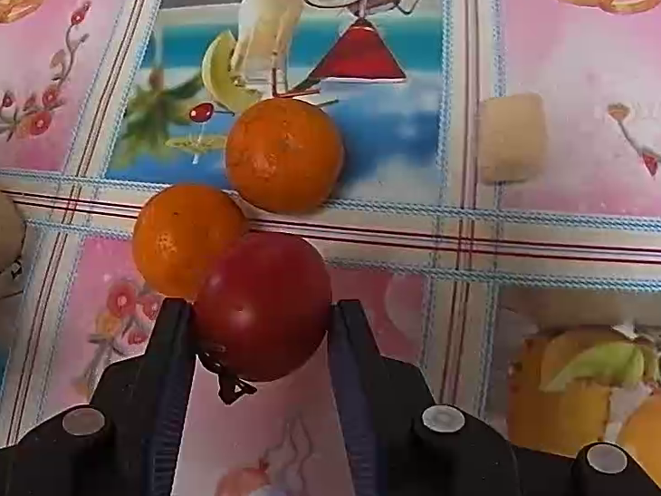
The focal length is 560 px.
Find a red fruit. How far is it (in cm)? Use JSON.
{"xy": [263, 306], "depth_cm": 10.9}
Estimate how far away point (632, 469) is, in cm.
6.1
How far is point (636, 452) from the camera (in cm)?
12.1
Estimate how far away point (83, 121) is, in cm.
22.6
